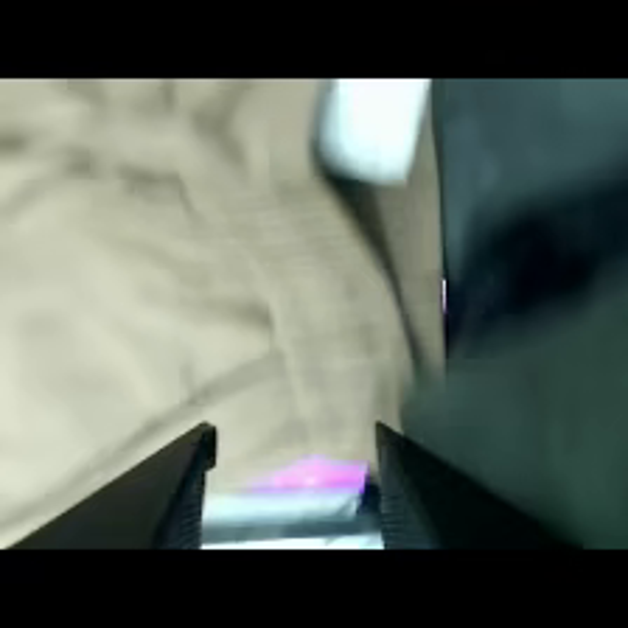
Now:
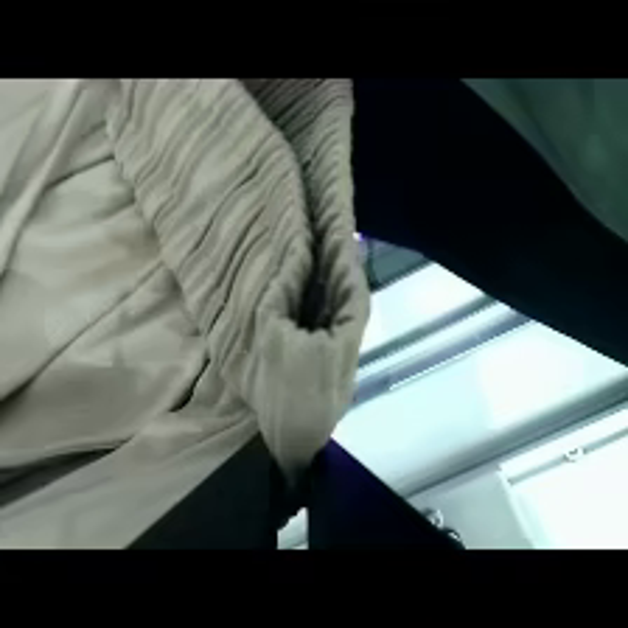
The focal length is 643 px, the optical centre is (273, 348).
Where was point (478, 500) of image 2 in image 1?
out of view
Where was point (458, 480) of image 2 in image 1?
out of view
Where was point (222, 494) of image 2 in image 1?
on the gripper
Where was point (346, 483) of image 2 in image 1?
on the gripper
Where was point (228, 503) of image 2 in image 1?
on the gripper
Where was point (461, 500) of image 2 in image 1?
out of view
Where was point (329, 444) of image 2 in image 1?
on the gripper
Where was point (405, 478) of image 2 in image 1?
out of view
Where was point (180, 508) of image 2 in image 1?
on the gripper
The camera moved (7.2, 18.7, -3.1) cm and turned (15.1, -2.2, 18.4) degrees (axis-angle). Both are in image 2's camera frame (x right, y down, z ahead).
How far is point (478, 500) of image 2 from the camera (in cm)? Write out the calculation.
Match in image 1: out of view, so can't triangulate
Depth ≈ 35.8 cm
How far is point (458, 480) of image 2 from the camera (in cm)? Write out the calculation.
Match in image 1: out of view, so can't triangulate
Depth ≈ 36.0 cm
